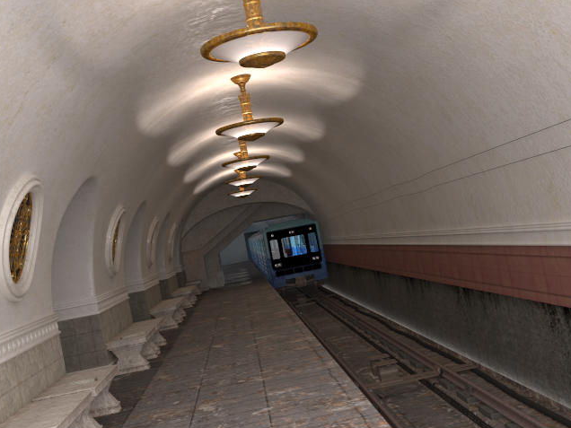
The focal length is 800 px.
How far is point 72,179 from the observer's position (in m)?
9.54

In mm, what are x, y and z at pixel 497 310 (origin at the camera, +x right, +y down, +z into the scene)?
(3026, 1368, 11254)

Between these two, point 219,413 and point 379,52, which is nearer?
point 219,413

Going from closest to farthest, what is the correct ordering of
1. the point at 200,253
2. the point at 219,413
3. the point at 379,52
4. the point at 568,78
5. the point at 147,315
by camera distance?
the point at 568,78 → the point at 219,413 → the point at 379,52 → the point at 147,315 → the point at 200,253

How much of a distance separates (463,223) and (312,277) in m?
19.6

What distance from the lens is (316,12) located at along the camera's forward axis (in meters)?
8.55

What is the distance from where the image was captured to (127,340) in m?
12.1

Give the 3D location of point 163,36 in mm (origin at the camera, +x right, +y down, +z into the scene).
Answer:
(-1248, -1827, 8224)

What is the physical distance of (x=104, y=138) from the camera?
32.8 ft

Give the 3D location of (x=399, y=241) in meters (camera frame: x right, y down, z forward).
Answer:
(2.39, 0.59, 16.68)

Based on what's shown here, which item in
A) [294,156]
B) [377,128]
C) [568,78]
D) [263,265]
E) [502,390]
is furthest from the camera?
[263,265]

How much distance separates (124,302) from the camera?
14.7m

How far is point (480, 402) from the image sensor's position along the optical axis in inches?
410

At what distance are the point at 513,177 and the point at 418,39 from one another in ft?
6.60

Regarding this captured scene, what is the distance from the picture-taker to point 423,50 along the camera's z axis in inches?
342

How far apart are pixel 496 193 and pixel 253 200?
836 inches

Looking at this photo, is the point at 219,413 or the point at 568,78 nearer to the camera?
the point at 568,78

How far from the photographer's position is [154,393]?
9.84 meters

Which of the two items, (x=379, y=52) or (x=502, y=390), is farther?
(x=502, y=390)

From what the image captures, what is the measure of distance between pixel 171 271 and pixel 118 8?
19687 mm

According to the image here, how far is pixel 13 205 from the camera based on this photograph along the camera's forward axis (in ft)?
23.8

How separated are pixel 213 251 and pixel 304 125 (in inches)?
693

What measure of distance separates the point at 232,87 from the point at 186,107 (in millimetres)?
779
